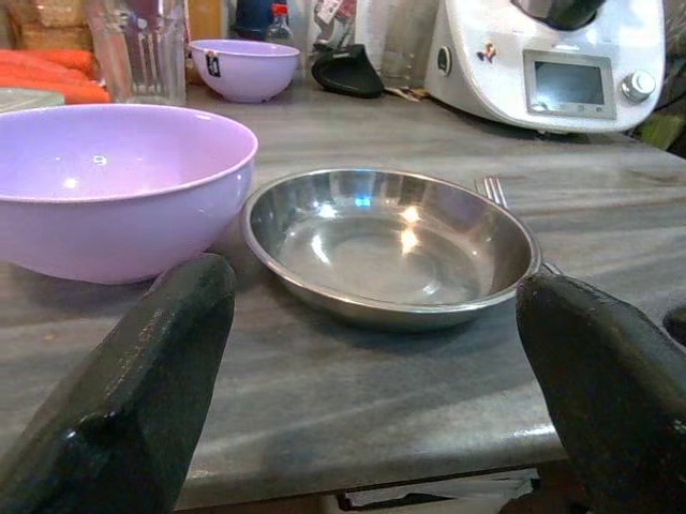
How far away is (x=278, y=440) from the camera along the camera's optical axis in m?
0.154

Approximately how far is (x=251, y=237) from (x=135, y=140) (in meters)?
0.116

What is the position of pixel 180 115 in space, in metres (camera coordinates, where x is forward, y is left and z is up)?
(0.263, 0.099, 0.086)

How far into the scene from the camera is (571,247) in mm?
296

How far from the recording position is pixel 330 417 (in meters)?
0.164

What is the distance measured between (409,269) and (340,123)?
0.318 m

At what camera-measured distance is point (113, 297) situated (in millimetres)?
208

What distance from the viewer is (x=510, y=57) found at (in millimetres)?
525

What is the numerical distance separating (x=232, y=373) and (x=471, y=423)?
0.318 ft

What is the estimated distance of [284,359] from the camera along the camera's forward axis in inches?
7.31

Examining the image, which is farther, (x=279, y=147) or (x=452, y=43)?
(x=452, y=43)

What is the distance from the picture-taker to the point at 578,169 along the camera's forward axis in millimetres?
449

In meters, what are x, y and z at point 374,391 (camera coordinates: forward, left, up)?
(0.176, -0.012, -0.055)

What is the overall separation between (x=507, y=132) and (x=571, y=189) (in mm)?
183

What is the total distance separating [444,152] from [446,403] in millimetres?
336

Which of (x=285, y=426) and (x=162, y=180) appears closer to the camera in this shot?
(x=285, y=426)

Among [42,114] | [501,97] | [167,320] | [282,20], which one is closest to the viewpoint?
[167,320]

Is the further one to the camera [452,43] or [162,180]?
[452,43]

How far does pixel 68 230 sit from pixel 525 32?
0.564 metres

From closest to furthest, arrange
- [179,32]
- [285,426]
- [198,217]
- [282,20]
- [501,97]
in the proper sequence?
[285,426], [198,217], [179,32], [501,97], [282,20]

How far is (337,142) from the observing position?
45.2 centimetres

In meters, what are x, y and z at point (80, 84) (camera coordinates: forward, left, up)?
(0.455, 0.278, 0.182)

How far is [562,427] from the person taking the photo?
0.270 feet
